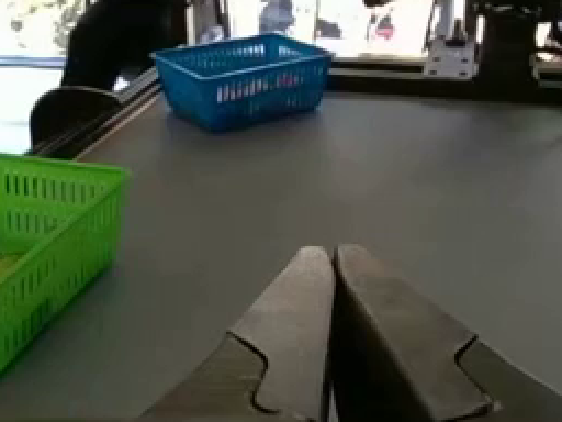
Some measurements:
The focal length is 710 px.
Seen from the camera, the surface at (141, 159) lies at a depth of 60 cm.
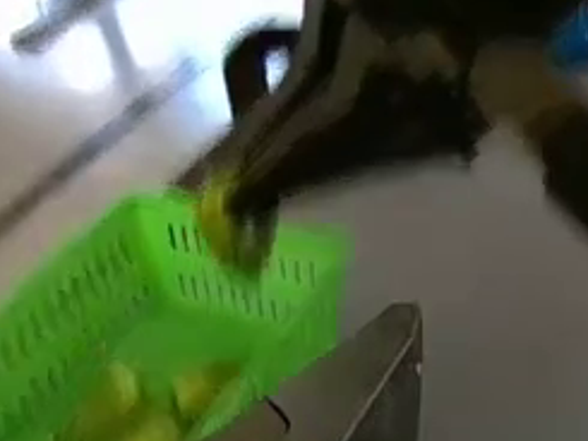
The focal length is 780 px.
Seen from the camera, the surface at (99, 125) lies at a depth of 237 cm.
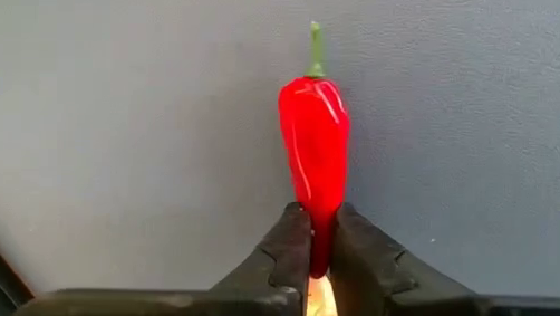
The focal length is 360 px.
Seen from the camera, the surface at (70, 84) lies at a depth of 11 cm.
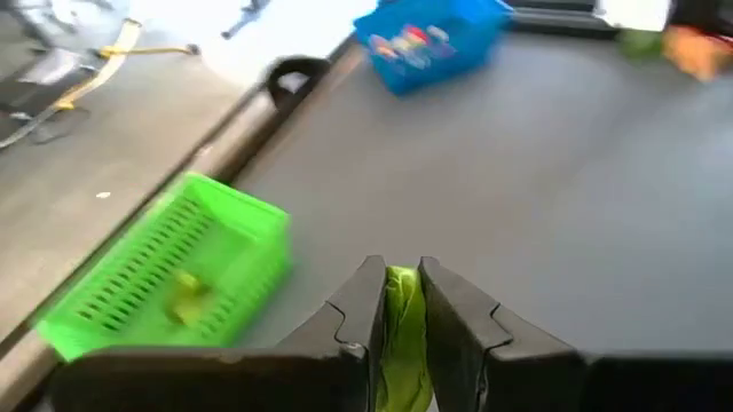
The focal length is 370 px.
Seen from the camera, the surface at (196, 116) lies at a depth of 208 cm.
